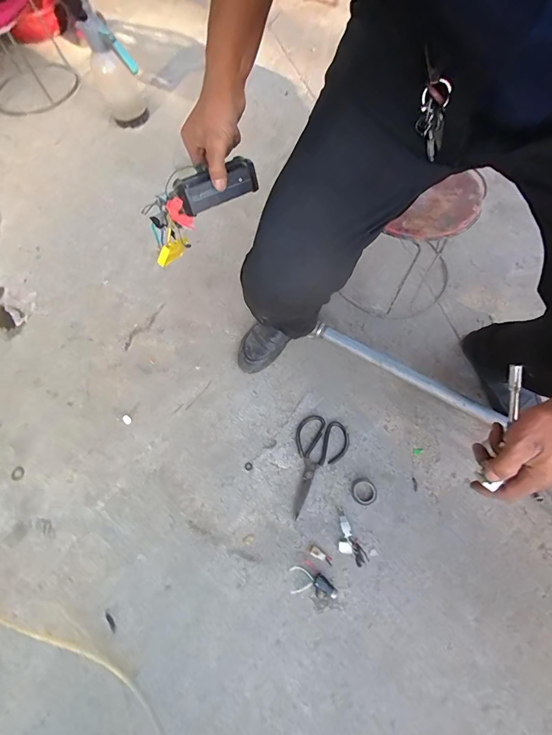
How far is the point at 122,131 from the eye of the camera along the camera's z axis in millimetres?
1241

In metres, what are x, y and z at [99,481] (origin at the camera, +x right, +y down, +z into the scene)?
(-0.390, 0.251, 0.764)

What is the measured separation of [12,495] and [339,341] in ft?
2.679

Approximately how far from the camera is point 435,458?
2.448 ft

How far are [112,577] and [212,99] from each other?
0.834 meters

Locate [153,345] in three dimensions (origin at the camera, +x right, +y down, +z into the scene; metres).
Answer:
(-0.317, -0.058, 0.900)

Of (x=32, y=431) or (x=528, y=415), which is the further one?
(x=32, y=431)

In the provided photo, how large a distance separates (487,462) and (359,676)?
471 millimetres

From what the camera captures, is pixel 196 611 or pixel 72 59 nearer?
pixel 196 611

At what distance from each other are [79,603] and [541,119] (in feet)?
3.339

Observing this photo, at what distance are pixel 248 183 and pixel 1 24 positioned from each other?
136.8 cm

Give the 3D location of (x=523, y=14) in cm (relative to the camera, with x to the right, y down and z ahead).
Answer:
(23.3, -33.3, 32.6)

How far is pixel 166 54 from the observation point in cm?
140.9

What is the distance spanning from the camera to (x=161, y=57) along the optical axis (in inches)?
55.11

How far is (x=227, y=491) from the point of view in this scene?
74.4 cm

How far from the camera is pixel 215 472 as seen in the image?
759mm

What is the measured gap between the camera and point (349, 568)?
26.31 inches

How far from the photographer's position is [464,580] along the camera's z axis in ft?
2.138

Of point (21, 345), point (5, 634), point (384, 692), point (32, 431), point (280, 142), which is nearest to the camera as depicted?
point (384, 692)

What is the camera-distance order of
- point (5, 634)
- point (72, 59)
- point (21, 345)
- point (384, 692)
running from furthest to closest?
point (72, 59)
point (21, 345)
point (5, 634)
point (384, 692)

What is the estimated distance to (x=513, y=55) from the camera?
0.344 metres

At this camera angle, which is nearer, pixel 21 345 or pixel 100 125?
pixel 21 345

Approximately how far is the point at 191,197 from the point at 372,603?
2.506 ft
